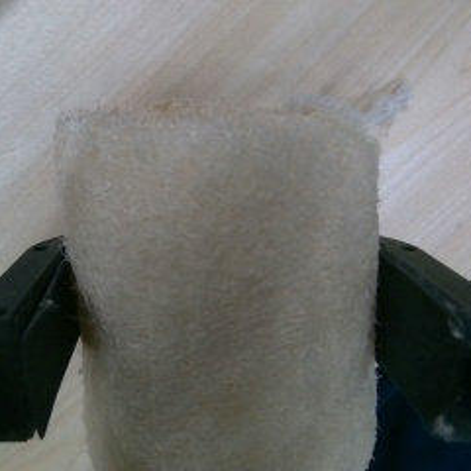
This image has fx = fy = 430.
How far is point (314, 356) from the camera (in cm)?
7.6
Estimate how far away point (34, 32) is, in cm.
11.5
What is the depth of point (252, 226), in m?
0.070
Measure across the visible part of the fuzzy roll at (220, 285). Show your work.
Physical span ~ 5.7 cm
Edge pixels: (77, 285), (373, 285)
Span in the image = 373 - 77 = 296 px
